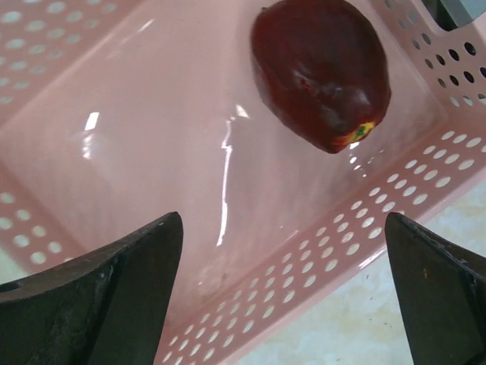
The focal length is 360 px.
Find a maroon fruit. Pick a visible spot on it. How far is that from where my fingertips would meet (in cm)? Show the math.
Where the fingertips would meet: at (283, 219), depth ≈ 14.9 cm
Maroon fruit: at (321, 68), depth ≈ 17.3 cm
Forward = object depth - fingertip depth = 17.3 - 14.9 = 2.4 cm
Right of the fingertips ≈ 1.8 cm
Down from the fingertips ≈ -6.9 cm
Straight-line distance = √(forward² + right² + down²) = √(2.4² + 1.8² + (-6.9)²) = 7.5 cm
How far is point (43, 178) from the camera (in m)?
0.255
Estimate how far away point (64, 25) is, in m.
0.202
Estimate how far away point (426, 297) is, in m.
0.104
